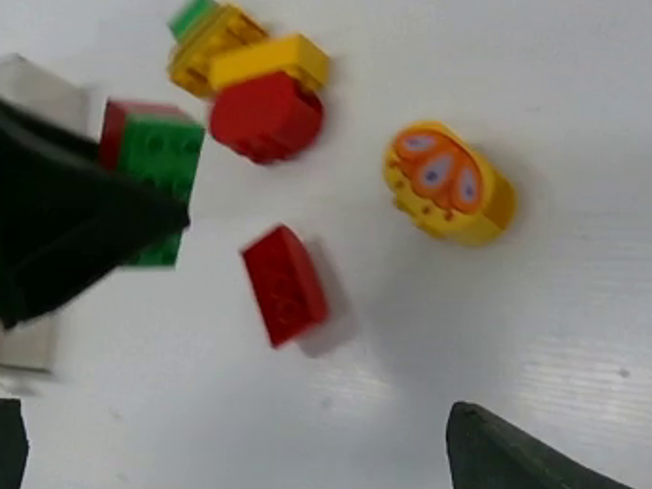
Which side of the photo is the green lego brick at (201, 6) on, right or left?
Left.
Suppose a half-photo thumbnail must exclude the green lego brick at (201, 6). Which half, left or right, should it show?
Right.
